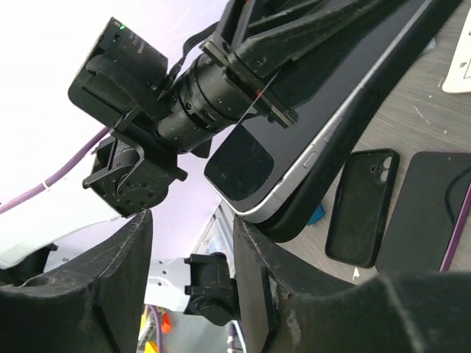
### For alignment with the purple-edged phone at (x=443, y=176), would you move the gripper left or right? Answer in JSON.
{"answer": "right"}

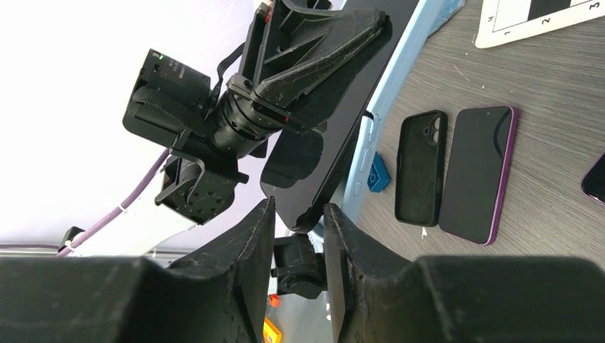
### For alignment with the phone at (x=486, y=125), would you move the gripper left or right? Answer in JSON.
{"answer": "right"}

